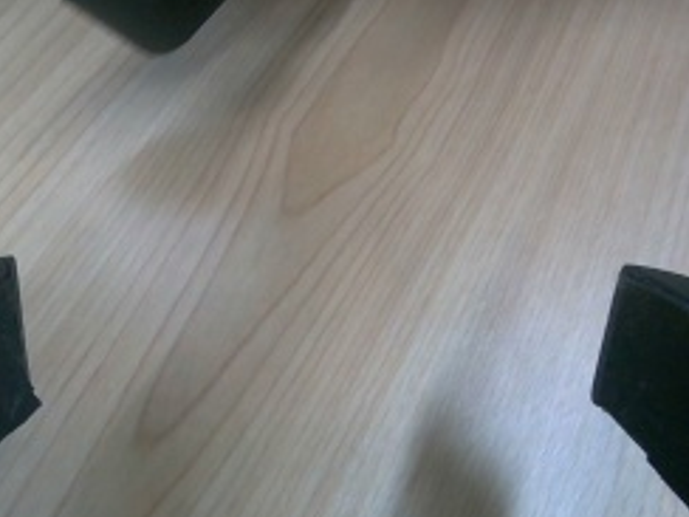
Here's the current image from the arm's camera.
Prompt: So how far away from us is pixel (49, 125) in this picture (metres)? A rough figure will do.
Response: 0.14 metres

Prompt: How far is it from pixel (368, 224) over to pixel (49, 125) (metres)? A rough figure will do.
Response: 0.08 metres

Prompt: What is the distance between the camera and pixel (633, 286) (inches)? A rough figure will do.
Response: 4 inches

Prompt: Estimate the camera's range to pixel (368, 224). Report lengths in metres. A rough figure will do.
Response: 0.14 metres

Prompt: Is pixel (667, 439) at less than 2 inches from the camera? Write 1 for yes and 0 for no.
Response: 0

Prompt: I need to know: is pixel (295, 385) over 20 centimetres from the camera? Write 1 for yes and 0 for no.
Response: 0

